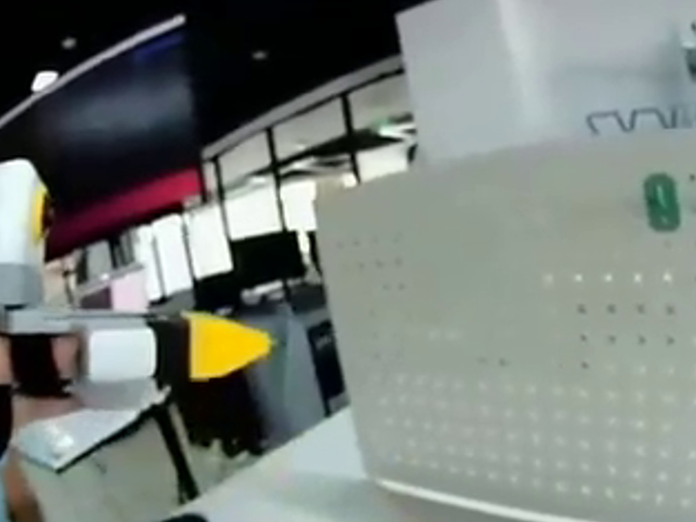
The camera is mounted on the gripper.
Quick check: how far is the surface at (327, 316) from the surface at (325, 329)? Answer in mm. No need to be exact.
Roughly 73mm
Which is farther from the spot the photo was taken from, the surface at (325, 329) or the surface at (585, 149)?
The surface at (325, 329)
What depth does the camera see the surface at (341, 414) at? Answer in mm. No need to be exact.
Roughly 838mm
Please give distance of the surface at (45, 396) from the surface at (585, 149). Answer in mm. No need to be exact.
Roughly 388mm
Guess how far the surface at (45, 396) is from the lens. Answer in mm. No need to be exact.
Roughly 176mm
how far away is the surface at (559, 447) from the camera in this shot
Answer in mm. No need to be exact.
Roughly 383mm
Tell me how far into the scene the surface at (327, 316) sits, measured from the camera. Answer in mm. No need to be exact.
Roughly 2535mm
